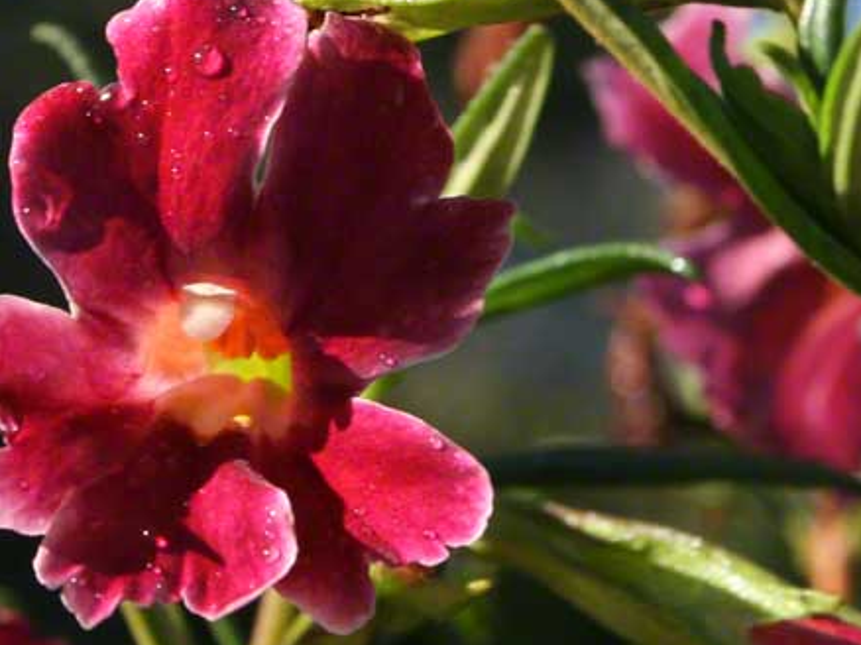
1. How wide is the flower petal located at (372, 209), for grasping purposes? Roughly is fine.
12 millimeters
2. From where this photo was taken, how far away is the flower petal located at (372, 209)? Roughly is fine.
146 millimeters
